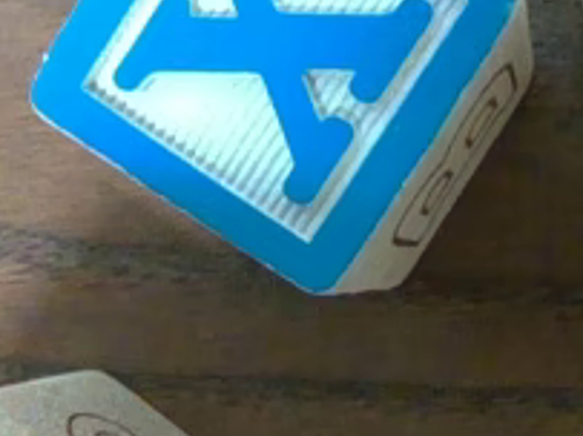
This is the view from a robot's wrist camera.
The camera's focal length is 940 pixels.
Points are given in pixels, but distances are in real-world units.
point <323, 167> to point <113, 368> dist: 4.8 cm
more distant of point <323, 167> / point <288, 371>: point <288, 371>
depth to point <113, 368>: 11.2 cm
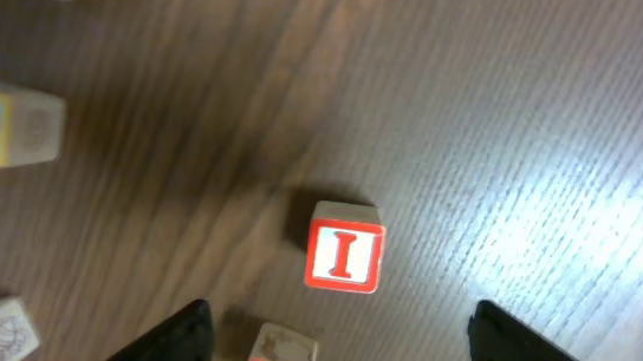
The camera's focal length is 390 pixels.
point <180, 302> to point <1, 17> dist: 15.7 cm
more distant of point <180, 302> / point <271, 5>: point <180, 302>
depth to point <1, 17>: 18.1 cm
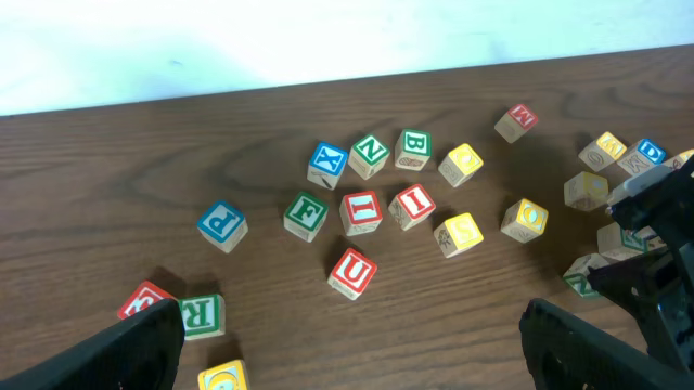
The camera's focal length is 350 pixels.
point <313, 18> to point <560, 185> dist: 33.4 cm
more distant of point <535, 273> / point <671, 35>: point <671, 35>
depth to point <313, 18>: 34.5 cm
